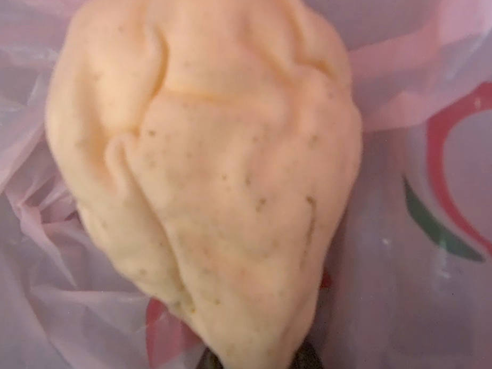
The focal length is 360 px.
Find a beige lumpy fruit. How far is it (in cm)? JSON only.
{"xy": [202, 137], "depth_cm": 6.8}
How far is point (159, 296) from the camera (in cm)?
7.8
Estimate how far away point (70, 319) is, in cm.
12.0
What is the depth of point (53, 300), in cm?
12.3
